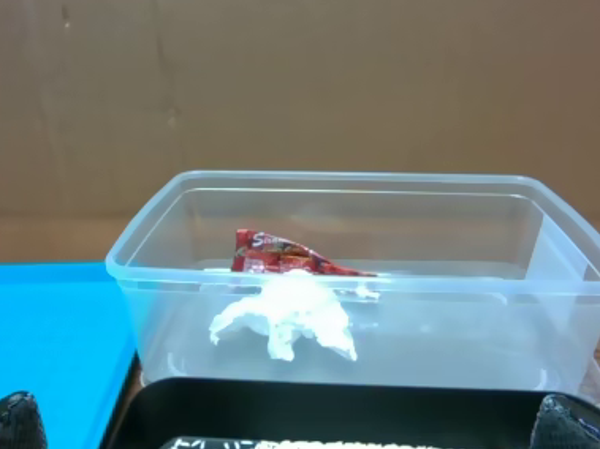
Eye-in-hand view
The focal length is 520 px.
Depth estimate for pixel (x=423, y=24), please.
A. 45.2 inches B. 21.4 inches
B
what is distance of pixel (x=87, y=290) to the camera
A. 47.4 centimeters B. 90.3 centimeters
A
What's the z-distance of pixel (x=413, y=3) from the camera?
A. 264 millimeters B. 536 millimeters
B
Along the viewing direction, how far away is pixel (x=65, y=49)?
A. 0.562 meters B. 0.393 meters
A
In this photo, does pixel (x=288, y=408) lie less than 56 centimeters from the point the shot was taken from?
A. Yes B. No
A
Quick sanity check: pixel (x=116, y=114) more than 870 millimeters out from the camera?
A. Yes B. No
B
